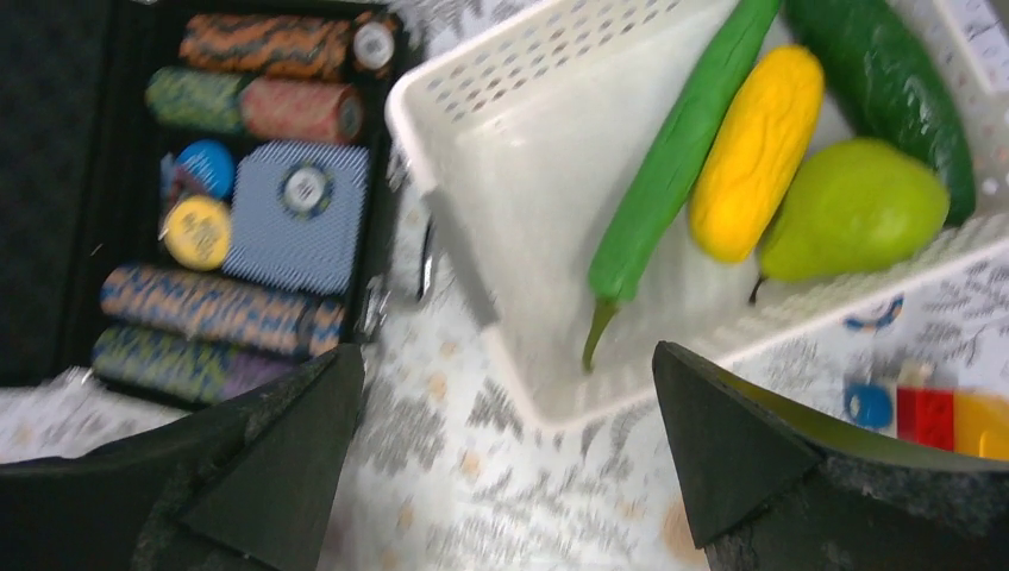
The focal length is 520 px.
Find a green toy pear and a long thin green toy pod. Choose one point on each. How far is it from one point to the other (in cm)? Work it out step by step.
Green toy pear: pixel (851, 208), depth ≈ 25.4 cm
Long thin green toy pod: pixel (666, 167), depth ≈ 30.7 cm
Gap across the image ≈ 8.3 cm
Depth gap = 30.7 - 25.4 = 5.3 cm
Straight-line distance = √(gap across the image² + depth gap²) = √(8.3² + 5.3²) = 9.8 cm
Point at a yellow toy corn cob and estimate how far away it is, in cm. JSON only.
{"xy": [756, 149], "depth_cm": 27.9}
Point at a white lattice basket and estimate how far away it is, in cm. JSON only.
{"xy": [500, 179], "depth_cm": 35.3}
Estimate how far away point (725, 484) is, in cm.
10.1
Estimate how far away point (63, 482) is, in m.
0.05
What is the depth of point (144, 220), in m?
0.37
